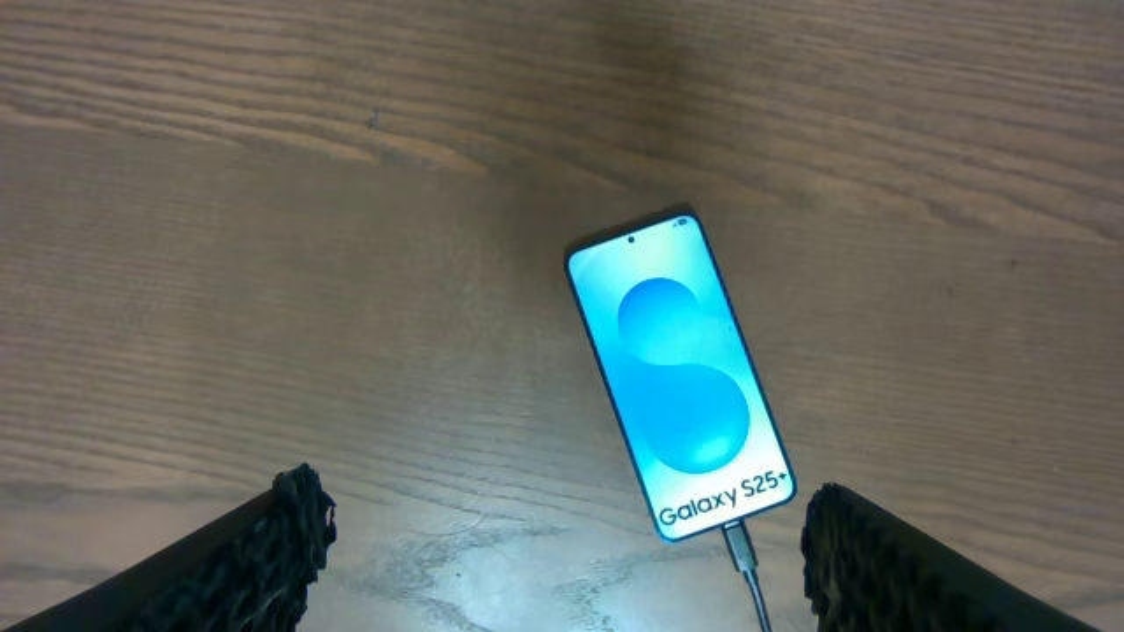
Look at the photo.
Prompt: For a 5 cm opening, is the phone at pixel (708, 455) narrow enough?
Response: No.

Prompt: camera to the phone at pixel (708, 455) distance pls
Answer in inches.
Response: The phone at pixel (708, 455) sits about 11.3 in away.

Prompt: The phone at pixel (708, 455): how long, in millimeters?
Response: It's 157 mm long.

